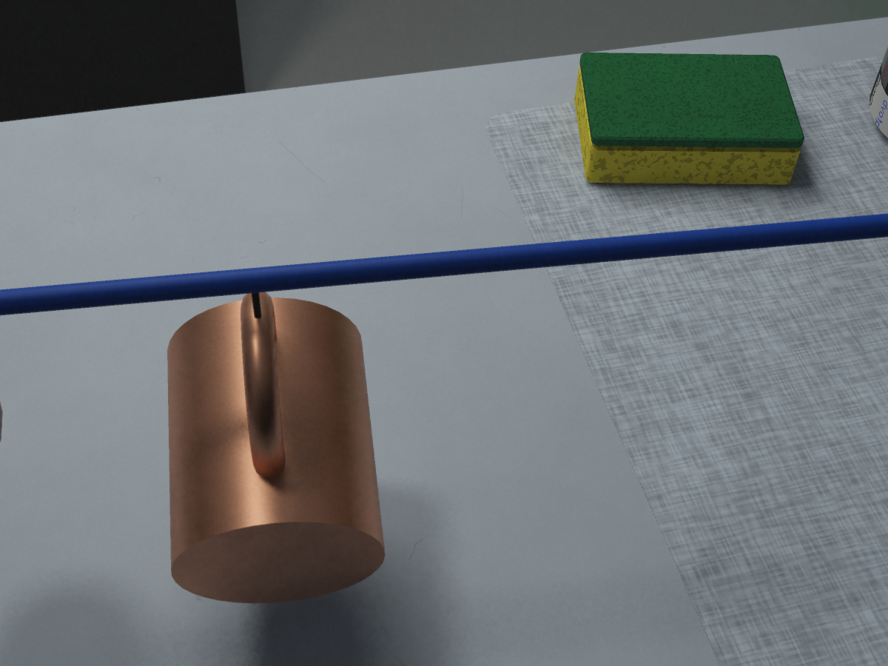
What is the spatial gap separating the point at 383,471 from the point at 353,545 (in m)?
0.118

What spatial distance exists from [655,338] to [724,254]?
0.067 meters

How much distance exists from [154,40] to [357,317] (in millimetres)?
1448

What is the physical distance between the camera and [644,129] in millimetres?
625

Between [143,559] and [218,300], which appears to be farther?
[218,300]

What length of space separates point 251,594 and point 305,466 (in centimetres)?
6.4

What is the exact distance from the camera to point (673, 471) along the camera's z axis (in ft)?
1.745

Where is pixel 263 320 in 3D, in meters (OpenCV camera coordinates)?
(-0.054, -0.004, 0.382)

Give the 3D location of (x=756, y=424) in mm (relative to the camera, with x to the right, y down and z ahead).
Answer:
(135, 39, 550)

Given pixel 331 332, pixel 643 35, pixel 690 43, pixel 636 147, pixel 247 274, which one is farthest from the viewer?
pixel 643 35

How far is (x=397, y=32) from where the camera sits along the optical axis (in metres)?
2.214

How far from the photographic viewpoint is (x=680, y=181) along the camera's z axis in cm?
64.3

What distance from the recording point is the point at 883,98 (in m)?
0.663

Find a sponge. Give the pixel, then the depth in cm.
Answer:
(686, 119), 63.1 cm

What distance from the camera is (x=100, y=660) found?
469 mm

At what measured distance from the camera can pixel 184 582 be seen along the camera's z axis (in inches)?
16.49

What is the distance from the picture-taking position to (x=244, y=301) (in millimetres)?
392

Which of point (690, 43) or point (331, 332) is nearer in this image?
point (331, 332)
